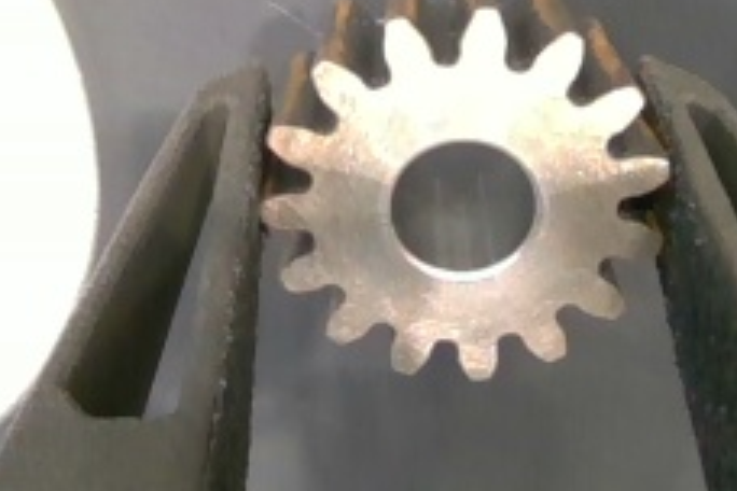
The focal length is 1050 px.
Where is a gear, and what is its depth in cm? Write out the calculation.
Location: (470, 98)
Endpoints: (271, 149), (654, 187)
Size in pixels = sqrt((654 - 271)**2 + (187 - 149)**2) = 385 px
True size ~ 3.8 cm
Distance from the camera = focal length * true size / size in pixels = 1050 * 3.8 / 385 = 10.4 cm
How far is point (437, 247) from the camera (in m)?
0.11
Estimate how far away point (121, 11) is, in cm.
16.8
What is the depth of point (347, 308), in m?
0.11
